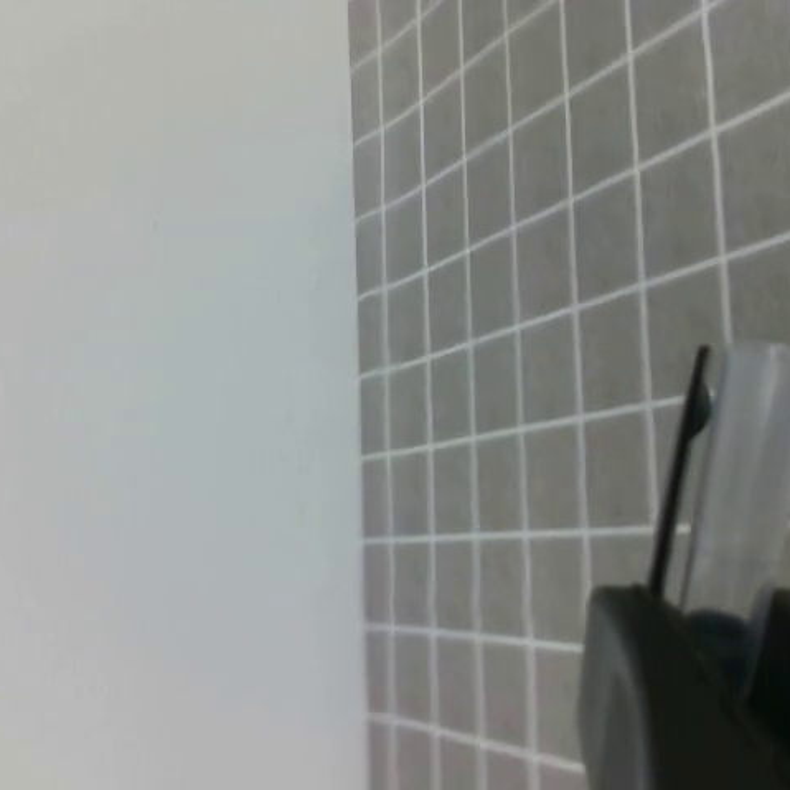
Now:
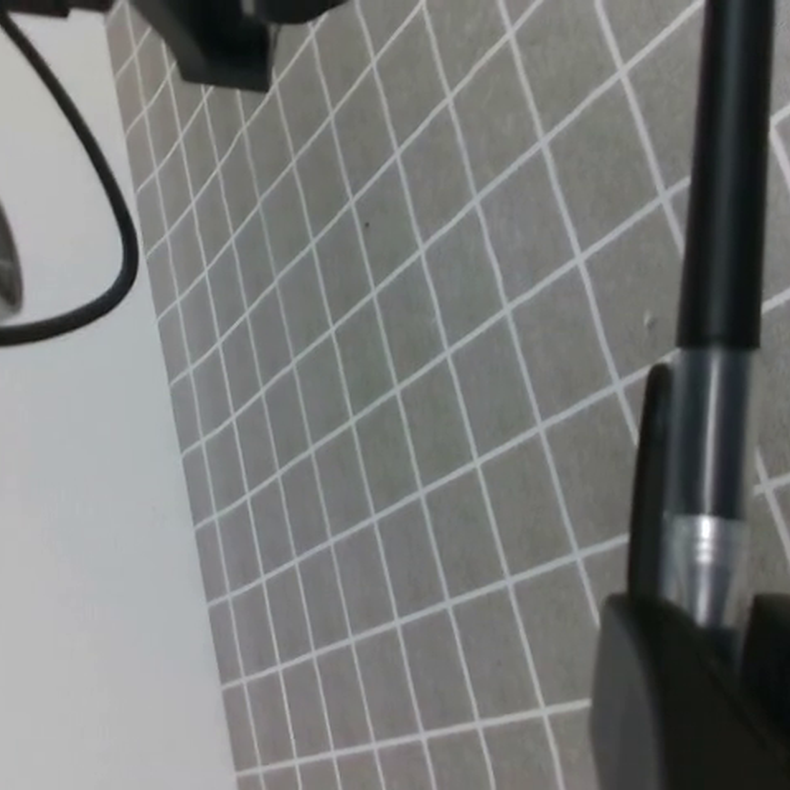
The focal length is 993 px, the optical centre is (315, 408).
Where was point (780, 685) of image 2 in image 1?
on the gripper
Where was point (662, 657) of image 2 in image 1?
on the gripper
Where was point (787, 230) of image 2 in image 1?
out of view
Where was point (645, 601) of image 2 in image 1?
on the gripper
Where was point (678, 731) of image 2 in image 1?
on the gripper
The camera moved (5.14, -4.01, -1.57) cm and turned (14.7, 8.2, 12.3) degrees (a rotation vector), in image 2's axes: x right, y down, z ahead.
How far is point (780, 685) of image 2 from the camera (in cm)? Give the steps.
Match in image 1: it moves with the camera, so can't triangulate
Estimated depth ≈ 10.4 cm
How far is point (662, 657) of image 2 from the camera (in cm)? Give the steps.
Match in image 1: it moves with the camera, so can't triangulate
Estimated depth ≈ 9.3 cm
